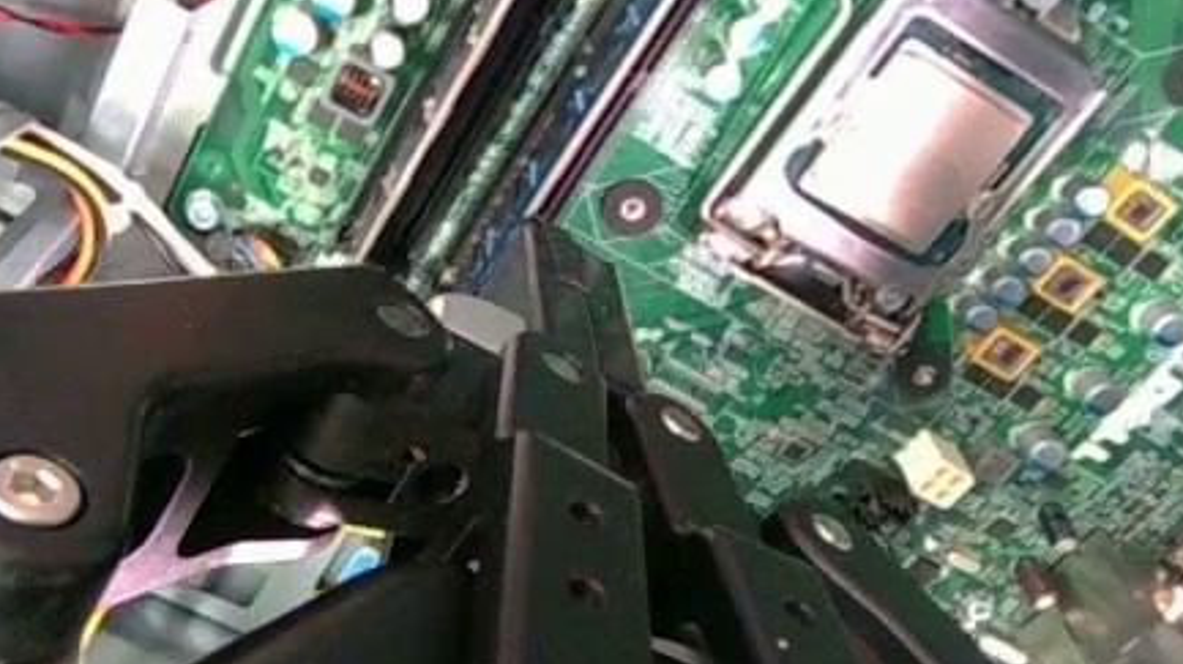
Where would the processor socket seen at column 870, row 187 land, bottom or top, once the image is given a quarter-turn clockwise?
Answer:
bottom
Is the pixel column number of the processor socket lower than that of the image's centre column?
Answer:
no
